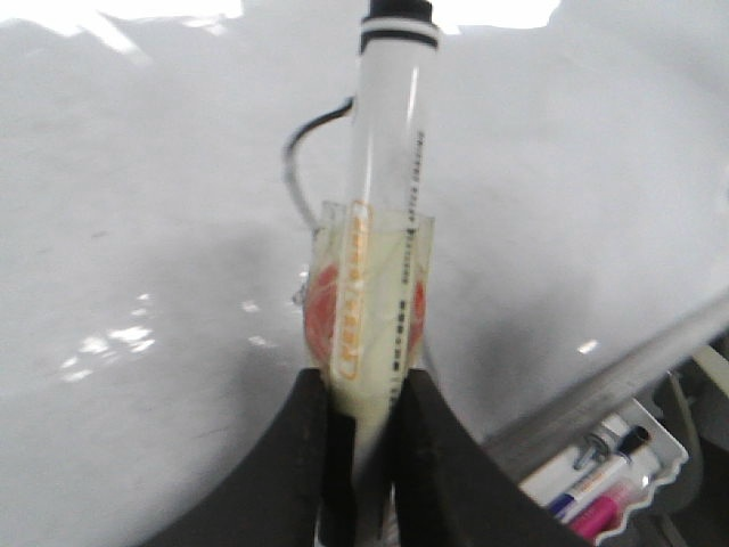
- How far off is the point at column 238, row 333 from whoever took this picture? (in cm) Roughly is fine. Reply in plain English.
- Roughly 16 centimetres from the viewpoint.
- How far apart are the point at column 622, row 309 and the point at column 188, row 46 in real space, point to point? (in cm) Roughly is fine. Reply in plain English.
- About 24 centimetres apart.
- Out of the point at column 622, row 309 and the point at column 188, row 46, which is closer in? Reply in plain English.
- I'd say the point at column 188, row 46.
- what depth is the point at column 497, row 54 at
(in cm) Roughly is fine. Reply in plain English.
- Somewhere near 25 centimetres.
